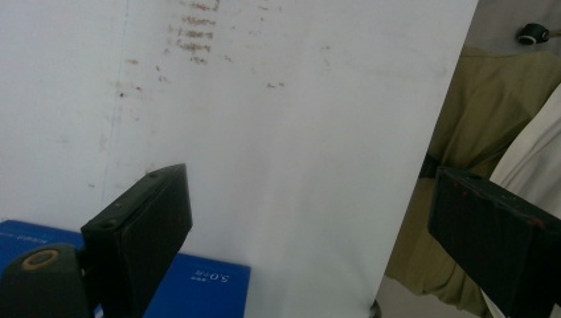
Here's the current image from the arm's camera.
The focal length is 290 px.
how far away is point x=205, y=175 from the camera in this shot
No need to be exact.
279 millimetres
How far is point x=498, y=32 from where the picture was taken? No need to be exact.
907 millimetres
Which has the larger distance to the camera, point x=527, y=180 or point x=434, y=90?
point x=527, y=180
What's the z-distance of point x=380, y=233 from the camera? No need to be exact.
296 millimetres
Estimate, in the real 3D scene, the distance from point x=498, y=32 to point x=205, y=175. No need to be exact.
1075 millimetres
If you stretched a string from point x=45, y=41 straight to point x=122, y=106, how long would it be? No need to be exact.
86 millimetres
